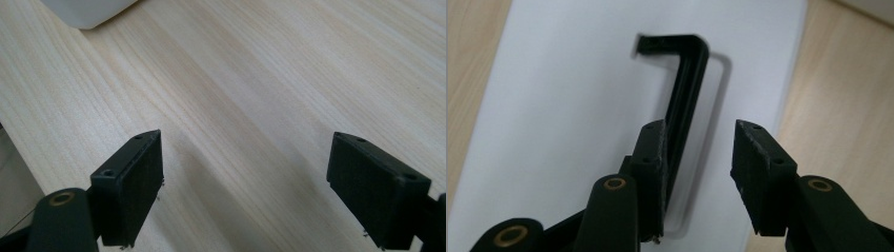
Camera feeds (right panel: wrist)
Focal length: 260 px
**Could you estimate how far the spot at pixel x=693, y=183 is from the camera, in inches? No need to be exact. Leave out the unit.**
6

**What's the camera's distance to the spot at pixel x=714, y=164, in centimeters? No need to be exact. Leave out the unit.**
15

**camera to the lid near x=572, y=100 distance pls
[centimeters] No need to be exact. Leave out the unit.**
16

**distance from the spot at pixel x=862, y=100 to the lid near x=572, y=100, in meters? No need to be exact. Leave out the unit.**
0.19

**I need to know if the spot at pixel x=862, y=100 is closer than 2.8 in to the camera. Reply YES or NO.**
NO.

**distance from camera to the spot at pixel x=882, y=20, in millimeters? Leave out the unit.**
165

